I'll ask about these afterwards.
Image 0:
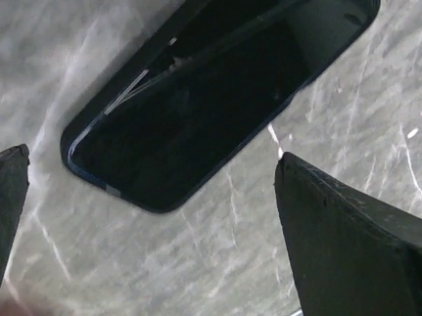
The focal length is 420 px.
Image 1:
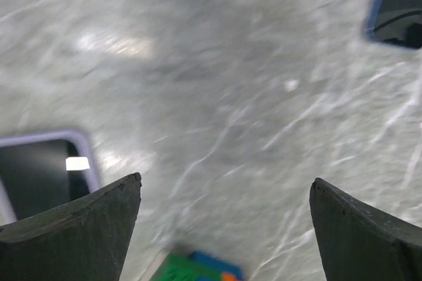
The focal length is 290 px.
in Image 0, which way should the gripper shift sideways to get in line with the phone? Right
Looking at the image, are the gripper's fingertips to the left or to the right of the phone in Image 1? Right
